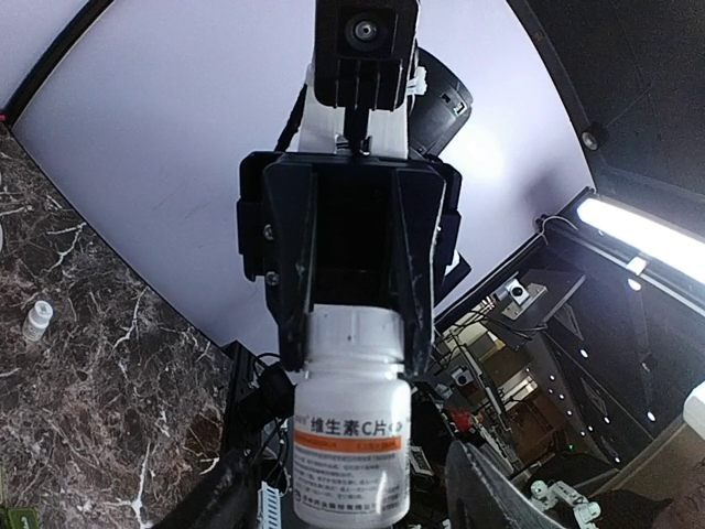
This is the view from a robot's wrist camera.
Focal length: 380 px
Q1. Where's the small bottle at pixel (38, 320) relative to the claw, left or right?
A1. left

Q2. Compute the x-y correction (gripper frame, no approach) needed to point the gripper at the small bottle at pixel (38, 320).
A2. 36.0 centimeters left; 10.8 centimeters down

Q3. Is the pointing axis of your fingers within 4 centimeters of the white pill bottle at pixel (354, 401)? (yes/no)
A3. yes

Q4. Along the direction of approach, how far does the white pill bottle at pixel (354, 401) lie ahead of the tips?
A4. approx. 0.6 centimeters

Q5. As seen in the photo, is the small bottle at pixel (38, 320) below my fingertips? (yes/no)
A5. no

